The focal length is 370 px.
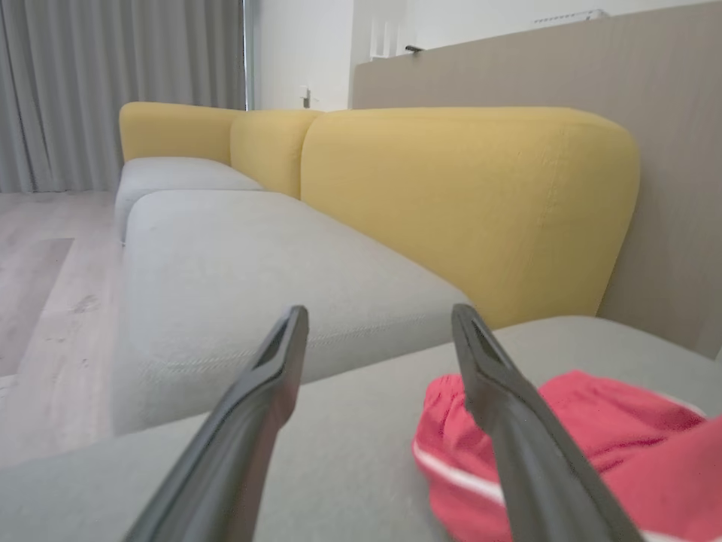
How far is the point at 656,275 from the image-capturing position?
2.334 feet

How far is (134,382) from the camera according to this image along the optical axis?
1.398ft

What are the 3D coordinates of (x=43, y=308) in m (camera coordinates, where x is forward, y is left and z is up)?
(1.151, 0.990, -0.116)

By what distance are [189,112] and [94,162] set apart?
107.0cm

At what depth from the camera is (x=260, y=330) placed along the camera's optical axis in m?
0.477

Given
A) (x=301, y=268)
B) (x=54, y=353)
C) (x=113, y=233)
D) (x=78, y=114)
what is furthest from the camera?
(x=78, y=114)

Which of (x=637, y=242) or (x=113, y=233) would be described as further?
(x=113, y=233)

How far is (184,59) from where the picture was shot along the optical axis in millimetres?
2924

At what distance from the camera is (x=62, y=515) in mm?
199

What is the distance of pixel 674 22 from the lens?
0.657 meters

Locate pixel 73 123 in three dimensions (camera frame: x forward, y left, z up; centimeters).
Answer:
(270.2, 206.8, 105.9)

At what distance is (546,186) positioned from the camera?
59.9cm

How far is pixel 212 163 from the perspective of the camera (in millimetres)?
2178

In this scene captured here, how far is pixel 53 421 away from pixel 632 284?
123.8 centimetres

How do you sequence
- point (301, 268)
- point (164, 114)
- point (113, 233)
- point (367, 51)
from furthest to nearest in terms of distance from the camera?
point (164, 114) → point (113, 233) → point (367, 51) → point (301, 268)

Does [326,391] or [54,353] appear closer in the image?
[326,391]

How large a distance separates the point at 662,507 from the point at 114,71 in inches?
140.78

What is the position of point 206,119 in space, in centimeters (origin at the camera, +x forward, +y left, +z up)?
(235.5, 96.0, 94.3)

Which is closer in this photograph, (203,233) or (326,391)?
(326,391)

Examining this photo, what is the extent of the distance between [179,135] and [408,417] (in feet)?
8.335

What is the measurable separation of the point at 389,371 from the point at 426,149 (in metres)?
0.614

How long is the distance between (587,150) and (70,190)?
3393 millimetres

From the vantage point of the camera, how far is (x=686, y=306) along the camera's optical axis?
67.1cm
